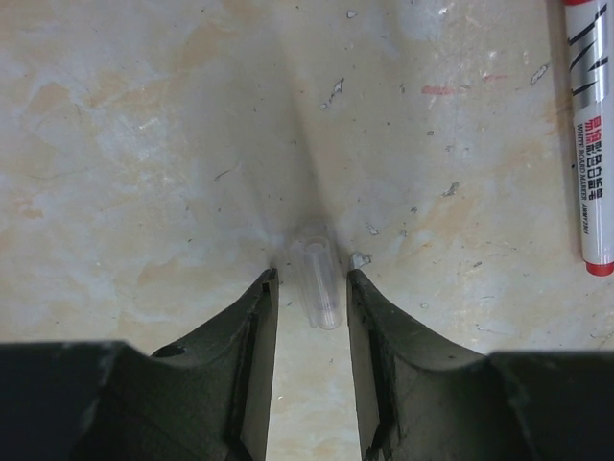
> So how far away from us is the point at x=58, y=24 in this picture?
That's 102 mm.
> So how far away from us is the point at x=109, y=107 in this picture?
That's 114 mm.
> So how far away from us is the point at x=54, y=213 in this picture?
That's 134 mm.
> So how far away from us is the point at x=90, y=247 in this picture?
That's 142 mm.
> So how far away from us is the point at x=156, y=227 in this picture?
That's 138 mm.
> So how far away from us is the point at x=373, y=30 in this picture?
That's 104 mm.
